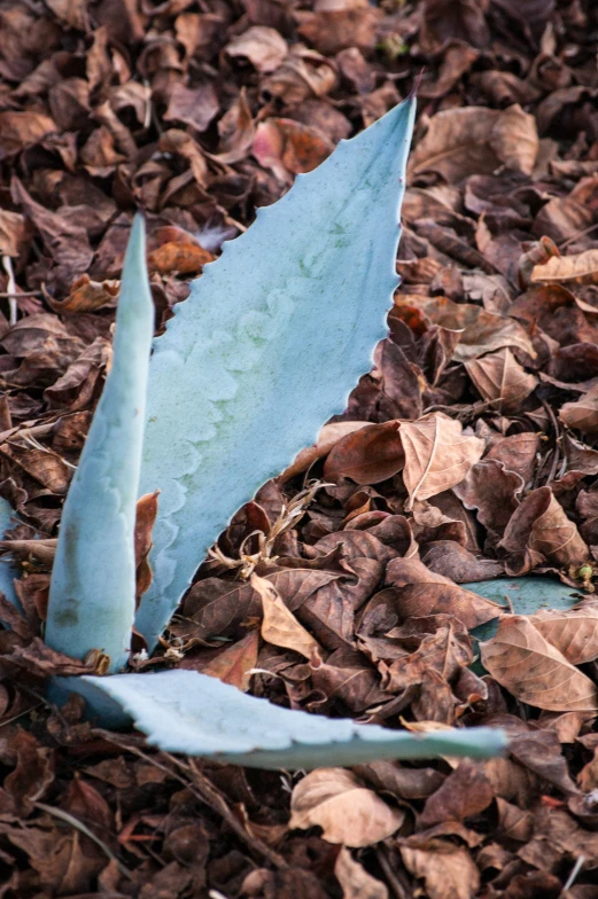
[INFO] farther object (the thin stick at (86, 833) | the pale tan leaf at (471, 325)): pale tan leaf
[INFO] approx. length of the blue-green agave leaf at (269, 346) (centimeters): 28.0
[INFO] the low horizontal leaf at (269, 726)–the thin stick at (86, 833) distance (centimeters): 10.9
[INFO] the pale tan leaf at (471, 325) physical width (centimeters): 3.5
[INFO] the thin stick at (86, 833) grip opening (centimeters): 0.3
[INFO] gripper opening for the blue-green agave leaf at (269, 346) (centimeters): 9.0
